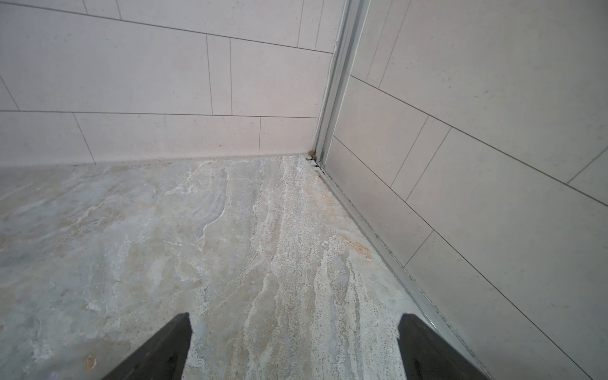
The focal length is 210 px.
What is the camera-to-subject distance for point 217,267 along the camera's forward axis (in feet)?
0.891

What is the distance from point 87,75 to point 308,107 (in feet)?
1.295

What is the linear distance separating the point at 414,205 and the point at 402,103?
158 mm

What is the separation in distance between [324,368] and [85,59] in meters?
0.514

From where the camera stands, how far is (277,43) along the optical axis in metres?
0.403

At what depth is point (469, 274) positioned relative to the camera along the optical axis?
286mm

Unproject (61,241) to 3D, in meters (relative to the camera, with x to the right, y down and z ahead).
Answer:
(-0.287, 0.041, 0.264)

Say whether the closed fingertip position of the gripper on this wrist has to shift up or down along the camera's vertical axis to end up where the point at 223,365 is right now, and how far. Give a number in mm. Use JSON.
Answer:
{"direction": "down", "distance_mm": 90}

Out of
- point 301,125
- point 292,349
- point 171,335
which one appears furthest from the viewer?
point 301,125

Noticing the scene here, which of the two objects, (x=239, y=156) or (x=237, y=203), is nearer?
(x=237, y=203)

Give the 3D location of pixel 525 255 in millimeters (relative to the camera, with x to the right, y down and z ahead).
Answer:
(254, 50, 232)

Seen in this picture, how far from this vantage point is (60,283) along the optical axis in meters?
0.228

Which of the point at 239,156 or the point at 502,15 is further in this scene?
the point at 239,156

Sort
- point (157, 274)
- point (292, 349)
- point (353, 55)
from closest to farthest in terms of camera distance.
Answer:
point (292, 349)
point (157, 274)
point (353, 55)

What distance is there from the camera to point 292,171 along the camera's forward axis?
46.7cm

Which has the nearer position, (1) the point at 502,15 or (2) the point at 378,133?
(1) the point at 502,15

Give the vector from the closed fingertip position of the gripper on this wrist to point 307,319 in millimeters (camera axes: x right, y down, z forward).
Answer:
(18, 71, 150)

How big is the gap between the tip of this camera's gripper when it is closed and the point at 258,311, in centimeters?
16.4

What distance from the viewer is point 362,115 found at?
0.430m

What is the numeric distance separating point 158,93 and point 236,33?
171 mm

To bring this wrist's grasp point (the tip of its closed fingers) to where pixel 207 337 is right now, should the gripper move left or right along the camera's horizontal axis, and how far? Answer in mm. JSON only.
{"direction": "left", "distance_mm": 85}

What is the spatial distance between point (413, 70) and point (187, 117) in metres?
0.402

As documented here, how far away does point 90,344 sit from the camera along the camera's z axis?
195 millimetres

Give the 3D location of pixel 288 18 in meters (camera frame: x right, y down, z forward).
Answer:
(-0.009, -0.318, 0.387)

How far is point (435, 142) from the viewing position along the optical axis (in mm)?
306

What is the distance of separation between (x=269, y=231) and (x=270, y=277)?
0.075 m

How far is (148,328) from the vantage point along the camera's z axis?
21.2cm
